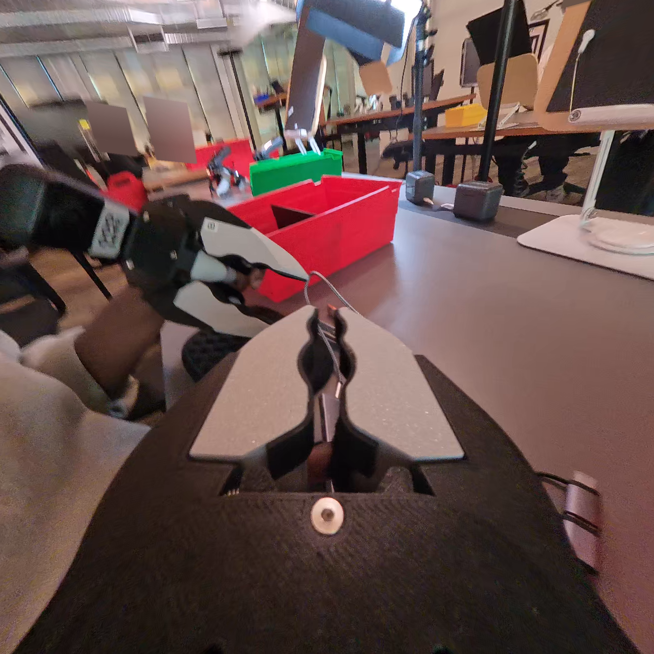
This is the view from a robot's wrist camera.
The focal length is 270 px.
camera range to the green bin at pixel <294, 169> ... 820 mm
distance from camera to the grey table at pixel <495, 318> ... 312 mm
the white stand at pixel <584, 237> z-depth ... 419 mm
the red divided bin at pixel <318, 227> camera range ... 385 mm
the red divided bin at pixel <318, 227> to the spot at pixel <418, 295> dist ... 167 mm
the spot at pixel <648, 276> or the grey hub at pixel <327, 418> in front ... The grey hub at pixel <327, 418>
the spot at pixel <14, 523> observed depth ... 154 mm
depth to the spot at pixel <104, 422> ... 264 mm
